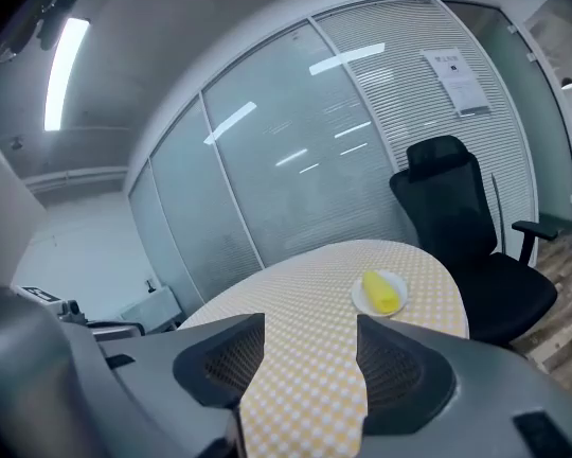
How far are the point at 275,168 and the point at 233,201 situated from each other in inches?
16.79

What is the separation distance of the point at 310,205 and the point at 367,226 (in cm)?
37.4

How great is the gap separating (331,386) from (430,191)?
0.866 m

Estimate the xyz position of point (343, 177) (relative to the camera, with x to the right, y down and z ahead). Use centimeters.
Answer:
(33.5, -30.8, 89.1)

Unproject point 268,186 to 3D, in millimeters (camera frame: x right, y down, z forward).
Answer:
(-122, -294, 1091)

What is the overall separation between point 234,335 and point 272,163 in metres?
1.095

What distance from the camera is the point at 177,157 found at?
1.391 metres

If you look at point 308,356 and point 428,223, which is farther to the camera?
point 428,223

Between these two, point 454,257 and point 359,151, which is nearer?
point 454,257

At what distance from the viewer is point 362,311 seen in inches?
10.87

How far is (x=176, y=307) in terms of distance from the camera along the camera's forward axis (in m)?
2.006

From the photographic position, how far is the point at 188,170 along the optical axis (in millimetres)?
1359

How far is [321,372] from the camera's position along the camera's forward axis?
0.197 m

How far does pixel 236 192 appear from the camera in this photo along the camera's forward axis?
47.35 inches

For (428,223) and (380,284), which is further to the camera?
(428,223)

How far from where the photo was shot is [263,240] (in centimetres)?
120.4

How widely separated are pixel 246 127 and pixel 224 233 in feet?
2.762

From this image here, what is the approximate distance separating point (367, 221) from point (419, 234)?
31.6 centimetres

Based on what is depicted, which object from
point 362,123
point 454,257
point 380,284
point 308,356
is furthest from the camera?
point 362,123

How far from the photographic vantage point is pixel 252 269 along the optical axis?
51.15 inches

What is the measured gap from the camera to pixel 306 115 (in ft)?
2.910

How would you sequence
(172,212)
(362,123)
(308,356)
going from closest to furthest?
(308,356) < (362,123) < (172,212)

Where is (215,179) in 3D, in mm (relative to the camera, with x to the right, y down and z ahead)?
(-573, -398, 1248)
